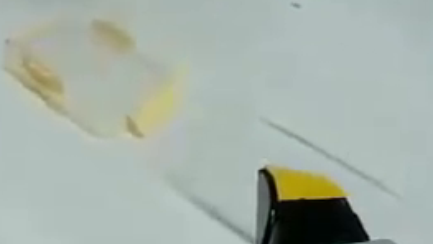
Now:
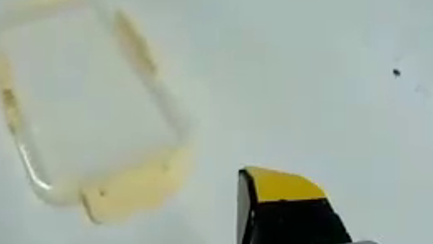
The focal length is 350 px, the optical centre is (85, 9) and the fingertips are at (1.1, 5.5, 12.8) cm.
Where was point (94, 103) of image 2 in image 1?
[101, 76]
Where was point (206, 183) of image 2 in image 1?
[198, 98]
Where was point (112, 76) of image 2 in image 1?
[105, 58]
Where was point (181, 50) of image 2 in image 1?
[148, 31]
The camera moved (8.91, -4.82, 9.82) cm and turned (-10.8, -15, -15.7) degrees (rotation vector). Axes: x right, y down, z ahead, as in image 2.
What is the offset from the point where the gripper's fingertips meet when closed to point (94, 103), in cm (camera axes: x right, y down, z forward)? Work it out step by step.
Same point in image 1: (101, 76)
Lens distortion: small
Without the rotation = (101, 76) rotated by (10.8, 15, 15.7) degrees = (183, 26)
Disparity in x = 183 - 94 = 89 px
Pixels from centre = 183 - 85 = 98 px
Depth = (focal length * move right - pixels from centre * move ahead) / disparity = (350 * 8.91 - 98 * 9.82) / 89 = (3118.5 - 962.36) / 89 = 2156.14 / 89 = 24.2 cm
Right of the camera ~ 0.7 cm
Down from the camera ~ 6.7 cm
From the fingertips = (right, down, depth) - fingertips = (0.7, 6.7, 24.2) - (1.1, 5.5, 12.8) = (-0.4, 1.2, 11.4) cm
Between the fingers? no
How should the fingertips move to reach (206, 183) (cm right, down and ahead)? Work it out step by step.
Same point in image 1: (198, 98)
Lens distortion: too large to triangulate
Depth by eye ~ 18.9 cm
Right of the camera ~ 7.6 cm
Down from the camera ~ 10.9 cm
From the fingertips = (right, down, depth) - fingertips = (7.6, 10.9, 18.9) - (1.1, 5.5, 12.8) = (6.5, 5.4, 6.1) cm
Between the fingers? no
